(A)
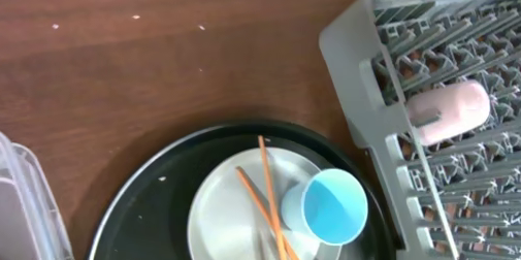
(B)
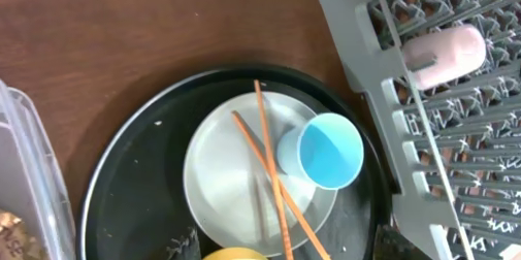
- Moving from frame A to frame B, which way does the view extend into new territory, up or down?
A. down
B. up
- A
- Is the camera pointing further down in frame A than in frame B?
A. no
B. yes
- A
